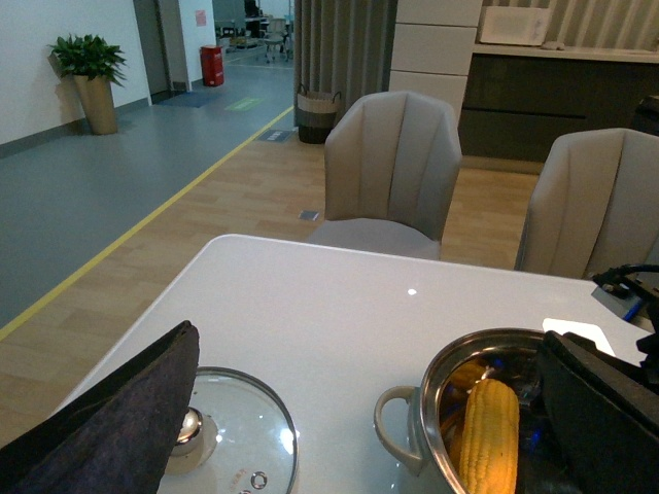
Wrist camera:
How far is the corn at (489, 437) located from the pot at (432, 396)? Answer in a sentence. I get 2.2 inches.
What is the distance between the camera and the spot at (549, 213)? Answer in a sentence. It's roughly 43.0 inches from the lens.
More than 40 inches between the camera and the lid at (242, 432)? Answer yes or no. no
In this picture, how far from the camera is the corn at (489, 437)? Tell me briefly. About 13.7 inches.
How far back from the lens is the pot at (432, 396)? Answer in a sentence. It's about 14.1 inches away.
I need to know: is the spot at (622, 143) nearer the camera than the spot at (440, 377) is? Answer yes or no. no
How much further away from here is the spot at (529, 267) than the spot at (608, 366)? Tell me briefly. Something like 41.9 inches.
